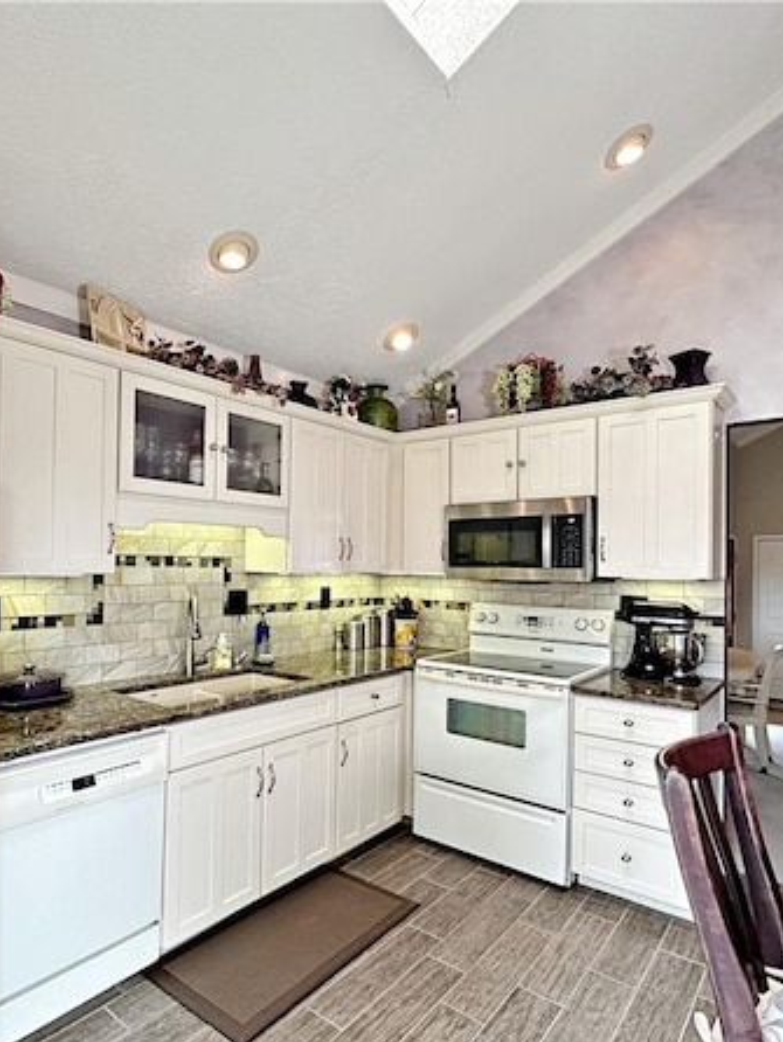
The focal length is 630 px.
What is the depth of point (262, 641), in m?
3.402
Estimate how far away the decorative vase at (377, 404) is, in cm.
391.6
